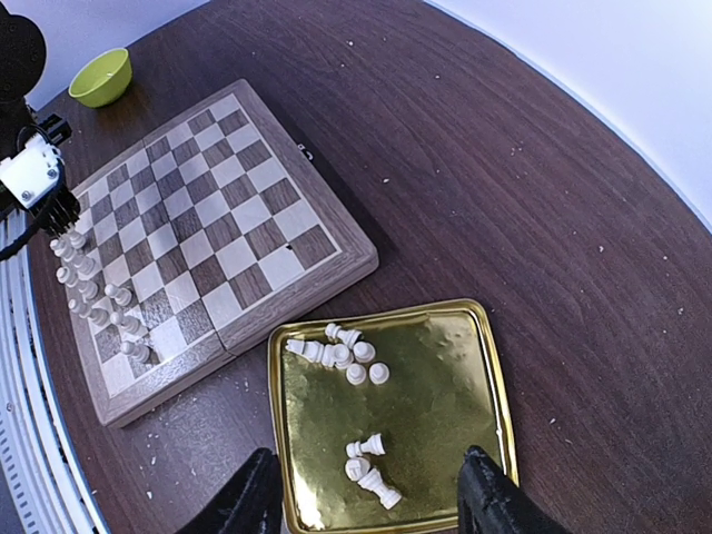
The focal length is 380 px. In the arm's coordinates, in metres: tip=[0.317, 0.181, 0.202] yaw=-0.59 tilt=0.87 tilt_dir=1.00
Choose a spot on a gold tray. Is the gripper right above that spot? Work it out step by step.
Gold tray: at (441, 405)
Going straight down, the gripper lands at: (375, 448)
Error right in the picture ≈ 0.052 m
Error up in the picture ≈ 0.031 m
Picture right, in the arm's axes = (cos(yaw), sin(yaw)) = (cos(-0.59), sin(-0.59)) = (0.831, -0.556)
Picture up, in the arm's axes = (-sin(yaw), cos(yaw)) = (0.556, 0.831)
Move = error right * picture right + error up * picture up = 0.052 * (0.831, -0.556) + 0.031 * (0.556, 0.831) = (0.060, -0.003) m
Goal = tip + move = (0.317, 0.181) + (0.060, -0.003) = (0.377, 0.178) m
Length of the move = sqrt(0.060^2 + (-0.003)^2) = 0.060 m
Lined up (within 0.02 m)? 0.060 >= 0.02, so no
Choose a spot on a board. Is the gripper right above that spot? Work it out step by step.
Board: at (211, 219)
Going straight down, the gripper lands at: (375, 448)
Error right in the picture ≈ -0.143 m
Error up in the picture ≈ 0.190 m
Picture right, in the arm's axes = (cos(yaw), sin(yaw)) = (cos(-0.59), sin(-0.59)) = (0.831, -0.556)
Picture up, in the arm's axes = (-sin(yaw), cos(yaw)) = (0.556, 0.831)
Move = error right * picture right + error up * picture up = -0.143 * (0.831, -0.556) + 0.190 * (0.556, 0.831) = (-0.013, 0.237) m
Goal = tip + move = (0.317, 0.181) + (-0.013, 0.237) = (0.304, 0.418) m
Length of the move = sqrt((-0.013)^2 + 0.237^2) = 0.237 m
Lined up (within 0.02 m)? 0.237 >= 0.02, so no
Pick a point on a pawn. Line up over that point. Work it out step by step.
Pawn: at (122, 295)
Going straight down, the gripper lands at: (375, 448)
Error right in the picture ≈ -0.220 m
Error up in the picture ≈ 0.115 m
Picture right, in the arm's axes = (cos(yaw), sin(yaw)) = (cos(-0.59), sin(-0.59)) = (0.831, -0.556)
Picture up, in the arm's axes = (-sin(yaw), cos(yaw)) = (0.556, 0.831)
Move = error right * picture right + error up * picture up = -0.220 * (0.831, -0.556) + 0.115 * (0.556, 0.831) = (-0.119, 0.218) m
Goal = tip + move = (0.317, 0.181) + (-0.119, 0.218) = (0.198, 0.399) m
Length of the move = sqrt((-0.119)^2 + 0.218^2) = 0.248 m
Lined up already (within 0.02 m)? 0.248 >= 0.02, so no
